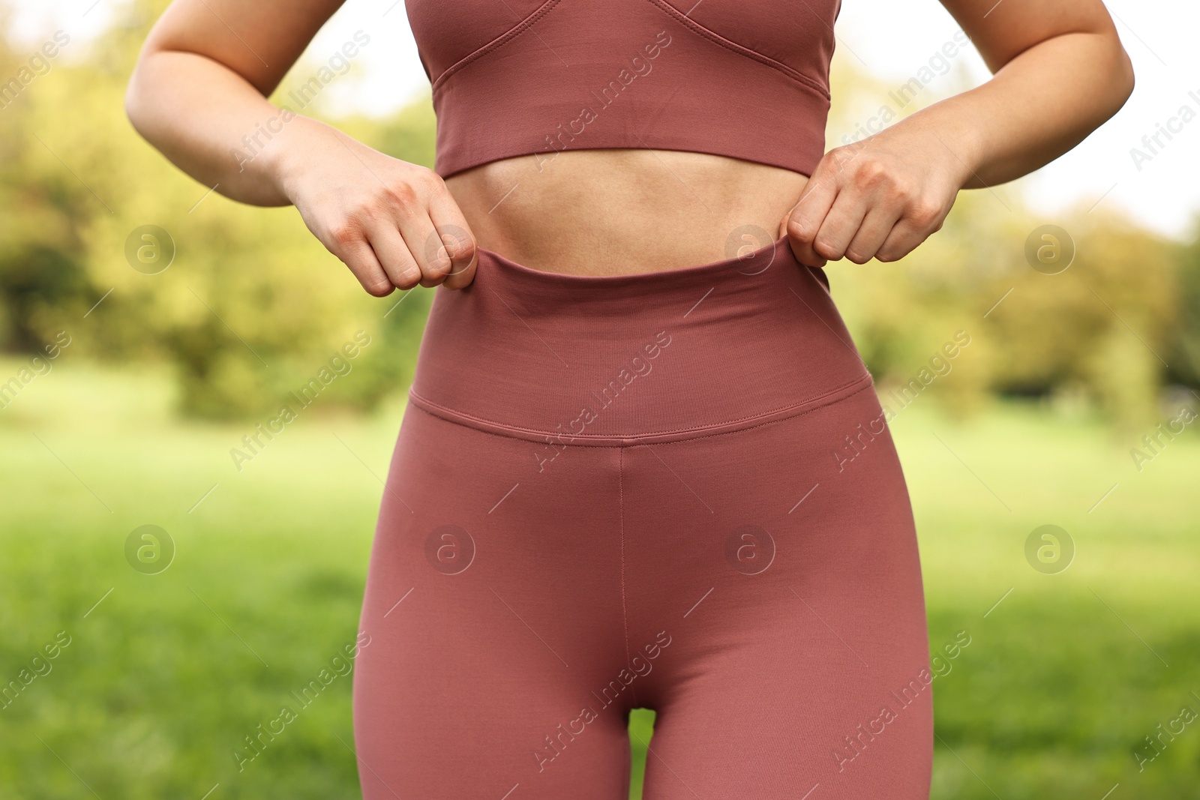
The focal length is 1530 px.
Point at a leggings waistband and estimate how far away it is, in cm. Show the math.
Location: (636, 349)
Edge pixels: (417, 364), (852, 342)
Apparent span = √((852 - 417)² + (364 - 342)²) = 436 px
Real span ≈ 28.0 cm
Distance from the camera = focal length × real span / apparent span = 1530 × 28.0 / 436 = 98.3 cm
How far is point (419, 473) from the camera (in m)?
1.027
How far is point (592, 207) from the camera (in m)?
0.998
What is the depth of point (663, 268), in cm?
99.0
